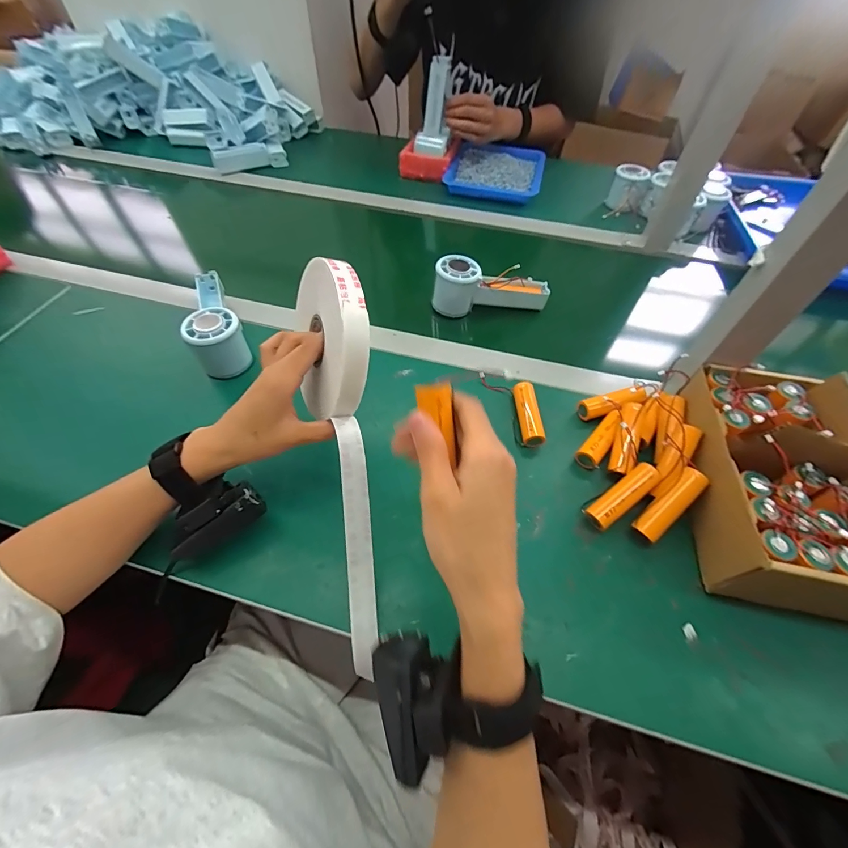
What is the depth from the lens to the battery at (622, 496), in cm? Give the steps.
Edge pixels: (592, 522), (656, 468)
Actual size parallel to the image plane ≈ 7.5 cm
Size in the image = √((656 - 592)² + (522 - 468)²) = 84 px
Focal length ≈ 390 px
Distance from the camera = focal length · actual size / size in the image = 390 · 7.5 / 84 = 34.8 cm
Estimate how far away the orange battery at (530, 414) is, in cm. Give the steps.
Edge pixels: (521, 381), (535, 446)
Actual size parallel to the image plane ≈ 7.2 cm
Size in the image = √((535 - 521)² + (446 - 381)²) = 66 px
Distance from the camera = focal length · actual size / size in the image = 390 · 7.2 / 66 = 42.5 cm
